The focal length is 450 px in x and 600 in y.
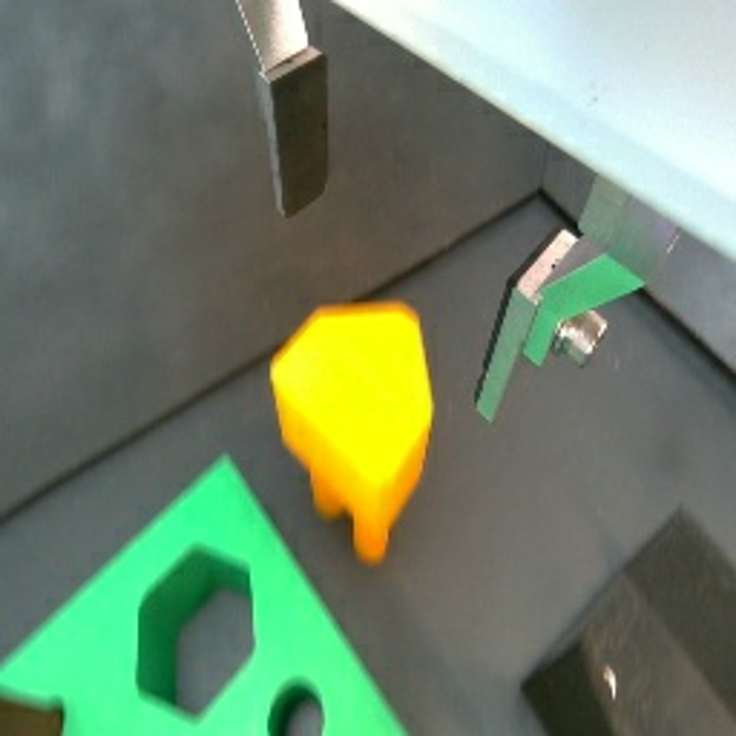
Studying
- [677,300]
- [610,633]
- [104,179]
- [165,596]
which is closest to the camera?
[165,596]

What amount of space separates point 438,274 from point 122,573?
26.0 cm

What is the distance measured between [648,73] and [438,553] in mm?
223

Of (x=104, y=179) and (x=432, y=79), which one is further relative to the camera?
(x=432, y=79)

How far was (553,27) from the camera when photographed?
0.07 meters

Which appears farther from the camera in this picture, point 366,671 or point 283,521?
point 283,521

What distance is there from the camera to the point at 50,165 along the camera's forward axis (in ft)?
0.81

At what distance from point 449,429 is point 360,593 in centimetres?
9.7

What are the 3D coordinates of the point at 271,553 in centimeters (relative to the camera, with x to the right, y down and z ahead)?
(-4.0, 6.2, 20.4)

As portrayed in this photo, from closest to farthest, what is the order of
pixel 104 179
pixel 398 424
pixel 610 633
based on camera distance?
pixel 398 424 < pixel 610 633 < pixel 104 179

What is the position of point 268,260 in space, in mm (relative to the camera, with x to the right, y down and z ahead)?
(-61, -56, 302)

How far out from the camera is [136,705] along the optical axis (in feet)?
0.58

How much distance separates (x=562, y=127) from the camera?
72 mm

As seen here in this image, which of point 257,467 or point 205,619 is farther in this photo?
point 257,467

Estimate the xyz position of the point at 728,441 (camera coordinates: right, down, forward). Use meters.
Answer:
(0.239, 0.034, 0.289)

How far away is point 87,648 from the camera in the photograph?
0.19 meters

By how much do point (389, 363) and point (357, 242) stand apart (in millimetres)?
153

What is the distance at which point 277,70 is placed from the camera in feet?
0.47

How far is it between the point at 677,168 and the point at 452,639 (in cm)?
21.5

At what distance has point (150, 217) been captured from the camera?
27.1 centimetres

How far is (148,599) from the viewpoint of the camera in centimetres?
19.8

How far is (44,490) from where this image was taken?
26.5 cm

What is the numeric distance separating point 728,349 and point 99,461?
421 millimetres
